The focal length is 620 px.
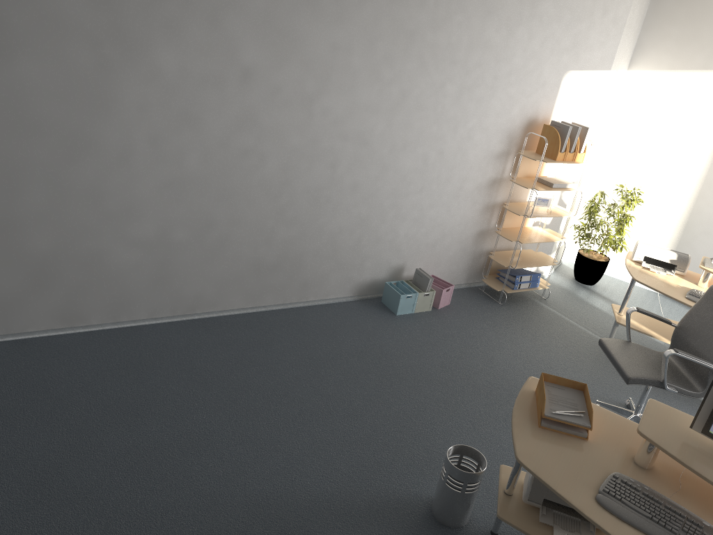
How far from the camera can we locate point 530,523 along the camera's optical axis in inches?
115

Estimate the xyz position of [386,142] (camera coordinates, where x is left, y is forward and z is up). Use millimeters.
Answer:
(-231, 4811, 974)

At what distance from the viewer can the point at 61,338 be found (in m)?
4.11

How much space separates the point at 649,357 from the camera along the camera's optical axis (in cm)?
414

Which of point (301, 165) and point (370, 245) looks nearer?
point (301, 165)

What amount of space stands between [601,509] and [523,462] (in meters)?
0.34

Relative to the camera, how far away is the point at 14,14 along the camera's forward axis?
3278mm

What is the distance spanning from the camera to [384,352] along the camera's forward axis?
4.64m

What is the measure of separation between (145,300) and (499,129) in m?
3.23

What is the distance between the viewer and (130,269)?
4226mm

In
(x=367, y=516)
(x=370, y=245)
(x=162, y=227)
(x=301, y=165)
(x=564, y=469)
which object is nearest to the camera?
(x=564, y=469)

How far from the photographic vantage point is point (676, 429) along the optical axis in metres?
2.76

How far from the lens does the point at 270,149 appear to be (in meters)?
4.35

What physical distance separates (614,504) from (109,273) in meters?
3.31

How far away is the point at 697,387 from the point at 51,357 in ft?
13.5

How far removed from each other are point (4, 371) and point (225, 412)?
53.1 inches

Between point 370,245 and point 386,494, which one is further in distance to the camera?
point 370,245

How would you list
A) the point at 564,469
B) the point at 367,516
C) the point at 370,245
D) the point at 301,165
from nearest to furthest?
the point at 564,469 < the point at 367,516 < the point at 301,165 < the point at 370,245

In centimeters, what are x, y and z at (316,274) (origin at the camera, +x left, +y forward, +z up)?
(33, 504, -5)

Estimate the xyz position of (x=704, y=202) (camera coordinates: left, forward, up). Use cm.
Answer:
(-354, 627, 66)

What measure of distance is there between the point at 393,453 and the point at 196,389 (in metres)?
1.29

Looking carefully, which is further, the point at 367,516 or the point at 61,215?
the point at 61,215

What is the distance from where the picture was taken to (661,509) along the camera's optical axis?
2464 mm
